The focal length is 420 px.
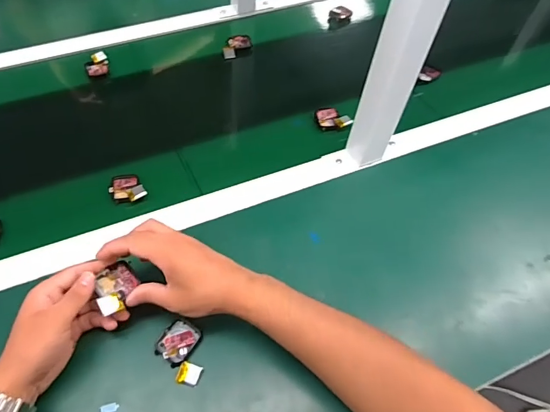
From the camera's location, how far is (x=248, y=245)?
0.507 m

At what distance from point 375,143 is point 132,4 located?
0.758 meters

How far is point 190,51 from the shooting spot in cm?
111.1

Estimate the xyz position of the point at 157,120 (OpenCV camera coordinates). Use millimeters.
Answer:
(-350, -255, 1218)

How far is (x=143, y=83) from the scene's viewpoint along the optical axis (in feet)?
3.766

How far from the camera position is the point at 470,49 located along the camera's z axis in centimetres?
141.8

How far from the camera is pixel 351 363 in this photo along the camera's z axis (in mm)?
374

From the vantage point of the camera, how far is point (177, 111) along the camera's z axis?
3.999 feet

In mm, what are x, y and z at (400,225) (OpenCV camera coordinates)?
(157, 25, 542)

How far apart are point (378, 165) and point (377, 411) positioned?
13.43 inches

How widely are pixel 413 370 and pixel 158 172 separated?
38.6 centimetres

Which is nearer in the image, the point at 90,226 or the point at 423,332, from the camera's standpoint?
the point at 423,332

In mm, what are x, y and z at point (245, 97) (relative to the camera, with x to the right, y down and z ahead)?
(-71, -260, 999)

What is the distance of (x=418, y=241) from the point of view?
528mm

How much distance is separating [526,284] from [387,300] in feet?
0.536

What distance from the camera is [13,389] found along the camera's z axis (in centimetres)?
34.4

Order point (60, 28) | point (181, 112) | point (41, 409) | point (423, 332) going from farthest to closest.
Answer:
point (181, 112) > point (60, 28) > point (423, 332) > point (41, 409)

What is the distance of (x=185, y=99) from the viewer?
3.949 ft

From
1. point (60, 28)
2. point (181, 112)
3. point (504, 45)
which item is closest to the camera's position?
point (60, 28)

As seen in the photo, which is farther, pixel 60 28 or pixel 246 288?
pixel 60 28

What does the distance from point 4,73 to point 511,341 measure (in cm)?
112.8

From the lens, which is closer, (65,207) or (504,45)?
(65,207)

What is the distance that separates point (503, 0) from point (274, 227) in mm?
1169
